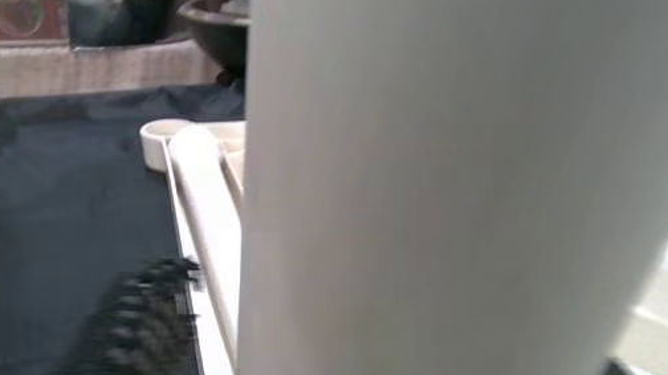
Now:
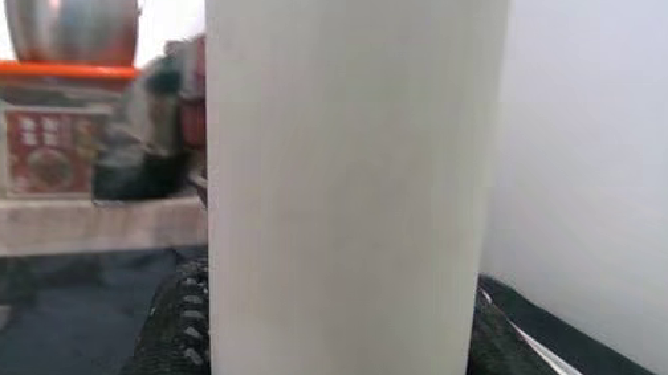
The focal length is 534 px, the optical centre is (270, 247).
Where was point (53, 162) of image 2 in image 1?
[20, 0]
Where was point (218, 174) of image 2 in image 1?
moved
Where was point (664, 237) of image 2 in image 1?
out of view
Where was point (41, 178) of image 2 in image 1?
[8, 20]
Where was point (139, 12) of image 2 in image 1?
out of view
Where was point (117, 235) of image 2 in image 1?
[101, 86]
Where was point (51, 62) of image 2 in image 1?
out of view
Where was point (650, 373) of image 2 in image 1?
out of view
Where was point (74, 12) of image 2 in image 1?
out of view
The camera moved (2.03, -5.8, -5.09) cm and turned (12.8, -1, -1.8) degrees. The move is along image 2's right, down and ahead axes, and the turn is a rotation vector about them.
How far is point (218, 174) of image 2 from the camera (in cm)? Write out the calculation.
In image 1: it moved, so can't triangulate
Depth: about 6.1 cm
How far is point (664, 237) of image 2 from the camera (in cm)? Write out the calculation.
In image 1: out of view, so can't triangulate
Depth: about 53.5 cm
